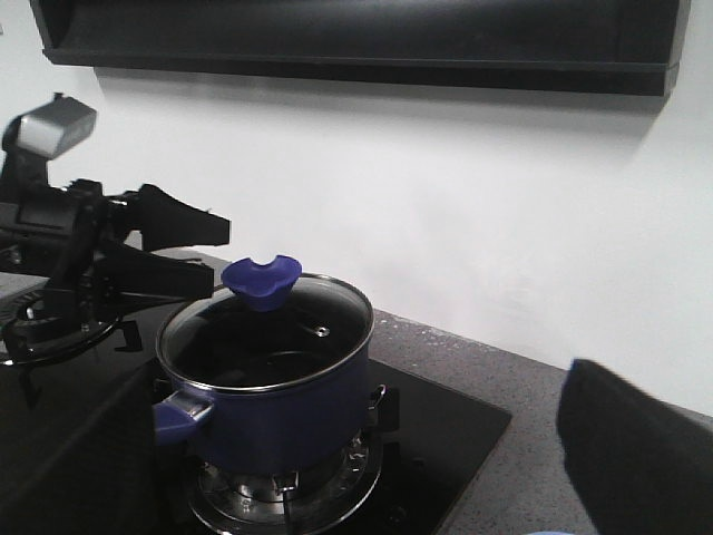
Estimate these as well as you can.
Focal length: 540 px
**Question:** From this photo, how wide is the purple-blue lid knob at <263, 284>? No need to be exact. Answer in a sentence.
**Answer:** The purple-blue lid knob at <263, 284> has a width of 0.05 m.

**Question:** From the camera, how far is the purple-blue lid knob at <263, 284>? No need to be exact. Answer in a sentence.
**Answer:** From the viewpoint of this photo, the purple-blue lid knob at <263, 284> is 0.41 m away.

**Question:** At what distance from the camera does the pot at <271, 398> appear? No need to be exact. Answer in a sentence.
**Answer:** The depth of the pot at <271, 398> is 0.36 m.

